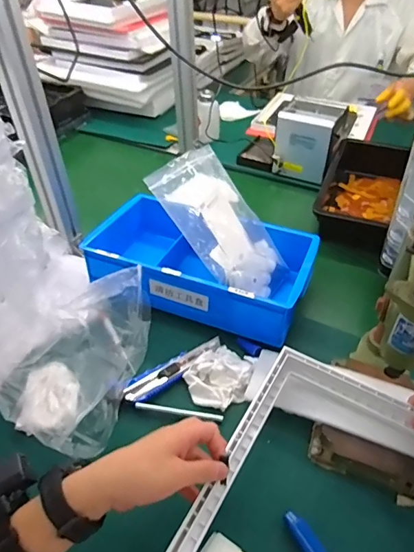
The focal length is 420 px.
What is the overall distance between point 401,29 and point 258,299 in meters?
1.056

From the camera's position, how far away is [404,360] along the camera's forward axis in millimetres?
431

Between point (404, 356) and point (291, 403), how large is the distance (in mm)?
157

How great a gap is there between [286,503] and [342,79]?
124.8cm

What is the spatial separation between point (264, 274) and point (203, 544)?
0.388 metres

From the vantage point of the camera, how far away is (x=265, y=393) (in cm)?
50.5

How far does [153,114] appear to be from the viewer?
1215mm

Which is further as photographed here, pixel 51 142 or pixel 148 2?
pixel 148 2

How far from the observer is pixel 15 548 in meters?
0.370

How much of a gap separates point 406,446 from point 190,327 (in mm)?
332

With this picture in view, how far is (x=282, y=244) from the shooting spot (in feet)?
2.369

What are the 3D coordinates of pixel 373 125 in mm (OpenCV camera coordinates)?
(439, -398, 1109)

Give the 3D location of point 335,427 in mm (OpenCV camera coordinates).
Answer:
(158, 185, 520)

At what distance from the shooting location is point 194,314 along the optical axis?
2.153 ft

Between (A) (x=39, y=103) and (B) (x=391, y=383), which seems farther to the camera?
(A) (x=39, y=103)

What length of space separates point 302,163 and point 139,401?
24.62 inches

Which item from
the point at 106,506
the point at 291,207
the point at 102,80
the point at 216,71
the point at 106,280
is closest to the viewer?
the point at 106,506

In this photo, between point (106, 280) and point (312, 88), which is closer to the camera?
point (106, 280)

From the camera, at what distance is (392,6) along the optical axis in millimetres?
1174

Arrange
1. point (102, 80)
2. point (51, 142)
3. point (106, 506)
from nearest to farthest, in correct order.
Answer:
point (106, 506)
point (51, 142)
point (102, 80)

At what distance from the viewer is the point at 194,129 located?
1.029m

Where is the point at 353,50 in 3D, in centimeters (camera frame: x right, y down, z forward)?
(44.3, -68.3, 126.8)

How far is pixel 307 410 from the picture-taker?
0.526 metres
